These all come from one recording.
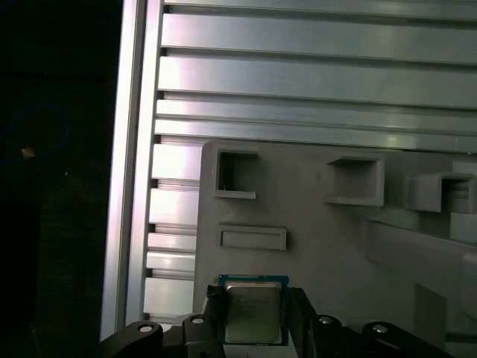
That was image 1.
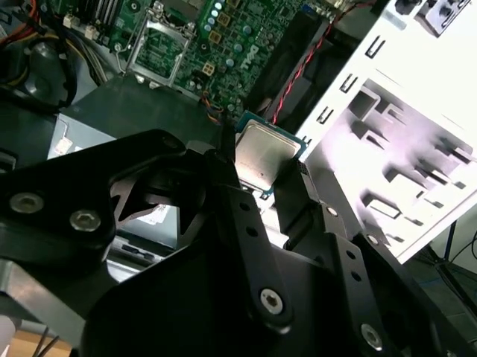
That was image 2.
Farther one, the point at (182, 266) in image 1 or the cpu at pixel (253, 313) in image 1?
the point at (182, 266) in image 1
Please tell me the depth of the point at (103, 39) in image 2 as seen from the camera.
~295 millimetres
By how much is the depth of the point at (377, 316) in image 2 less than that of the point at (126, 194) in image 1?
190 millimetres
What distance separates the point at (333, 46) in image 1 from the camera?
~263 millimetres
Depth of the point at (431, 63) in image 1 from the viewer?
~261 millimetres
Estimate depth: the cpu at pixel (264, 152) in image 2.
~153 millimetres
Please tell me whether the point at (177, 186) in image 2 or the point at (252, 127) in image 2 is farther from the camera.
the point at (252, 127) in image 2
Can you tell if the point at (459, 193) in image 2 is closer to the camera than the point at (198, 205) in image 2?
no
